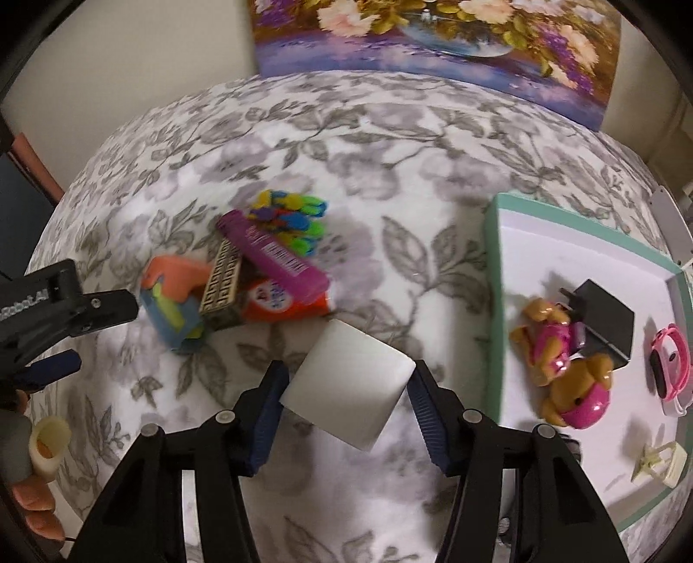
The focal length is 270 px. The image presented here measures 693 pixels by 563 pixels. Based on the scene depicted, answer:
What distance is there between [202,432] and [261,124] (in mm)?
294

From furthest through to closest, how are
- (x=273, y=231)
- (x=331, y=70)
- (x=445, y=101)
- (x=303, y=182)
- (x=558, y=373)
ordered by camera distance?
(x=331, y=70), (x=445, y=101), (x=303, y=182), (x=273, y=231), (x=558, y=373)

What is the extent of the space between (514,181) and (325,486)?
25.4 centimetres

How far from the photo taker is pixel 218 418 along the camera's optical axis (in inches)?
2.88

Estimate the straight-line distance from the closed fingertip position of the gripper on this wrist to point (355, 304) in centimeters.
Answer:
3.9

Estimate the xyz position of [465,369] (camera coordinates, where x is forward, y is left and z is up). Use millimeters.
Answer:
(130, -65, -39)

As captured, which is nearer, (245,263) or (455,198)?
(245,263)

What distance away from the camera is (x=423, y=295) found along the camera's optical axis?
148 mm

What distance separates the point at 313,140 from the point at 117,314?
0.21 m

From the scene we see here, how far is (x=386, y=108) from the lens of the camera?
214 mm

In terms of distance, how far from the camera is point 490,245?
14.3 centimetres

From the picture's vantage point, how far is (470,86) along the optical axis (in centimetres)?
25.4

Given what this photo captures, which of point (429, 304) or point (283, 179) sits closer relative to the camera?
point (429, 304)

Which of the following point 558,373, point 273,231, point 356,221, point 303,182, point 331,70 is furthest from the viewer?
point 331,70

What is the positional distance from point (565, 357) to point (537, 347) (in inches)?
0.69

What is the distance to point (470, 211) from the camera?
168mm

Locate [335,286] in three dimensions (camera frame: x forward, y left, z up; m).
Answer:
(0.155, 0.005, 0.006)

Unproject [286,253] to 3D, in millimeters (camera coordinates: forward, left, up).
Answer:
(130, 29, 22)

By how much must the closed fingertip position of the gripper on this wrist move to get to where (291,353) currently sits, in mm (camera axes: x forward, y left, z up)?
(13, 31, 6)

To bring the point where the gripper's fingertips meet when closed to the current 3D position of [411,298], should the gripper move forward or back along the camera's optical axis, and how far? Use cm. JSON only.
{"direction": "forward", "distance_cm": 1.9}

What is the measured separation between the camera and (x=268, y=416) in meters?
0.09

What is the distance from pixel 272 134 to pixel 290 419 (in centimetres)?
23.9

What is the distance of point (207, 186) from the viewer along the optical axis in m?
0.21

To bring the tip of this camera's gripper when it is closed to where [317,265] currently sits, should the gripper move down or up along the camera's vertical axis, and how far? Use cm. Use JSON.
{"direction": "up", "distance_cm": 5.6}

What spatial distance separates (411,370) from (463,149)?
204 mm

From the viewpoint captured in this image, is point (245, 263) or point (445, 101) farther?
point (445, 101)

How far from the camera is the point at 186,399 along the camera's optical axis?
0.443 feet
